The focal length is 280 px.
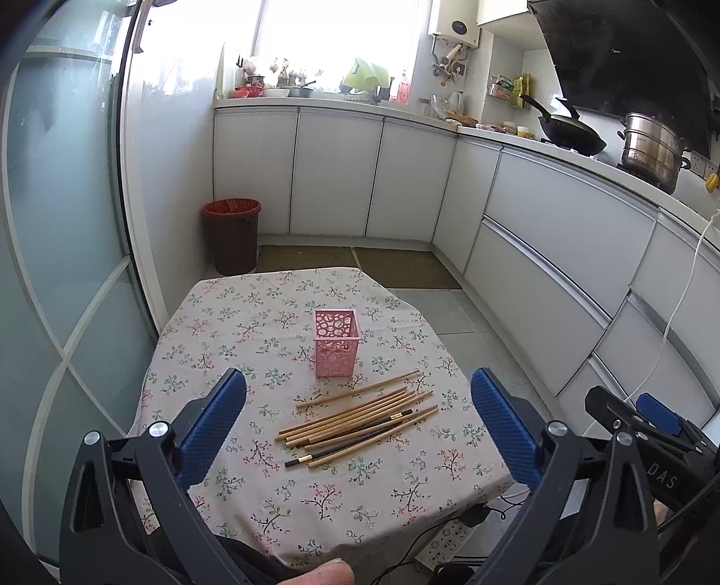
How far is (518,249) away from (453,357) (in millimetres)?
460

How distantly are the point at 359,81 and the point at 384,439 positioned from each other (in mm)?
1599

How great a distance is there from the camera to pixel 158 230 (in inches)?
24.92

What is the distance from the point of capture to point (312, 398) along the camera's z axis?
1.423ft

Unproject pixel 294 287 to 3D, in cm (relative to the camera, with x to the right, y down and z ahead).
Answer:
(-16.3, -2.0, 67.1)

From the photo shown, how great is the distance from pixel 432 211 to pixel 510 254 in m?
0.615

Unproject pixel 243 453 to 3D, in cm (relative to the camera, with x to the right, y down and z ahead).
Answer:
(-16.8, 22.8, 32.8)

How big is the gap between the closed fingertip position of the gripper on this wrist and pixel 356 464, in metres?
0.300

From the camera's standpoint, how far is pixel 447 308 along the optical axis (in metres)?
1.163

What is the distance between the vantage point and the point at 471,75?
1.312 meters

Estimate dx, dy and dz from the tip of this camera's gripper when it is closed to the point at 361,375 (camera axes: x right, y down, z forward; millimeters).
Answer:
(3, 111, 358)

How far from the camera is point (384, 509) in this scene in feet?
0.953

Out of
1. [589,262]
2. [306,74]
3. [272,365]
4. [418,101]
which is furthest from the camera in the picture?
[418,101]

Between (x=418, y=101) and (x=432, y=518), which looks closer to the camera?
(x=432, y=518)

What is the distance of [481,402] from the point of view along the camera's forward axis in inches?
4.03

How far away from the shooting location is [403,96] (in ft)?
4.845

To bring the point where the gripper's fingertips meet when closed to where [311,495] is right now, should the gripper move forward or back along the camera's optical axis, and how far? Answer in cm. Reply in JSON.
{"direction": "forward", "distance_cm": 16.5}

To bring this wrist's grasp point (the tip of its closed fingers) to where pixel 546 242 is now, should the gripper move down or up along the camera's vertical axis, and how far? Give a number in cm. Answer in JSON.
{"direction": "up", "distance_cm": 20.8}

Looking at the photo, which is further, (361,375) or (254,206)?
(254,206)

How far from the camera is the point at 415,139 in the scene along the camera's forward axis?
117.8cm

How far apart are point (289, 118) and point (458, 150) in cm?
82.9

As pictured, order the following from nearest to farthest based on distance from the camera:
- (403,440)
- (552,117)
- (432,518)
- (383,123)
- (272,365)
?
(432,518), (403,440), (272,365), (552,117), (383,123)

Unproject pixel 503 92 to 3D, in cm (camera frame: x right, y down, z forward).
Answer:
(85.9, -121.5, 116.3)

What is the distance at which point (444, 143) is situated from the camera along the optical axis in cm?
120.6

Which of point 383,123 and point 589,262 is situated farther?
point 383,123

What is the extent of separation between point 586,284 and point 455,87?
5.325 feet

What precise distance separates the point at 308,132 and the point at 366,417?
116.8cm
